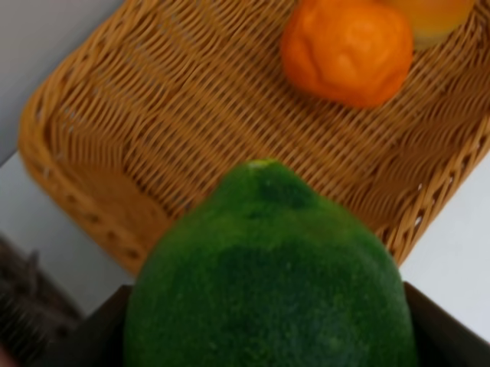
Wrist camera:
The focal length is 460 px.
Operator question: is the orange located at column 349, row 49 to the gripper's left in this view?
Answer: no
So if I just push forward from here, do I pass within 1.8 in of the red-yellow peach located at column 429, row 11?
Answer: no
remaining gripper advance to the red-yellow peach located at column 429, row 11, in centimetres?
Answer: Approx. 16.1 cm.
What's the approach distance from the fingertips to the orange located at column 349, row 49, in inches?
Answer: About 4.8 in, forward only.
